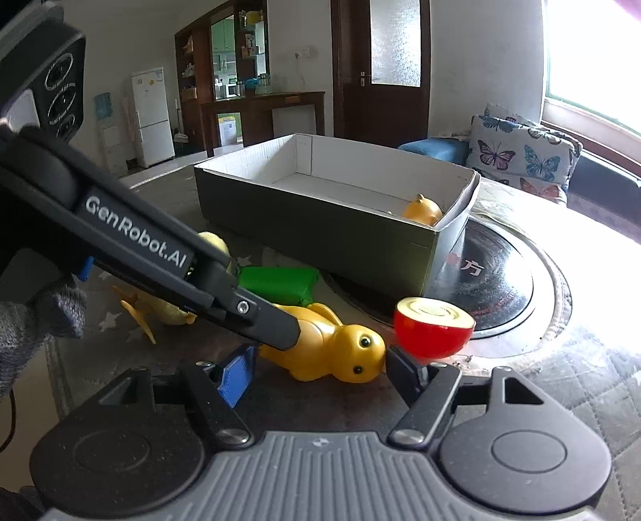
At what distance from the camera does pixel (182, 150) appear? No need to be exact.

146 in.

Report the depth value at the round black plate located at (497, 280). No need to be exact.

10 in.

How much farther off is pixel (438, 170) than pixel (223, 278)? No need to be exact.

9 in.

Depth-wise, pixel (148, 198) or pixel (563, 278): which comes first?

Pixel (563, 278).

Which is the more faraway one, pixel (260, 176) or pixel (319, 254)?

Pixel (260, 176).

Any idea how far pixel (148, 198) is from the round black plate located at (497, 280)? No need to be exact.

22 in.

